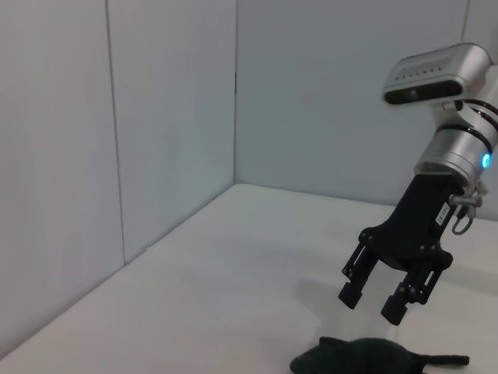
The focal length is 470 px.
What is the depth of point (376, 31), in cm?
83.7
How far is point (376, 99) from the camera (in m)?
0.875
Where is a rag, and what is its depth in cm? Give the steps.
Position in the image: (358, 359)
Endpoints: (299, 355), (464, 355)
Span in the image = 464 - 299 = 165 px
Actual span ≈ 18.1 cm
Depth = focal length * actual span / span in the image = 470 * 18.1 / 165 = 51.6 cm
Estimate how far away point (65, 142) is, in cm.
53.9
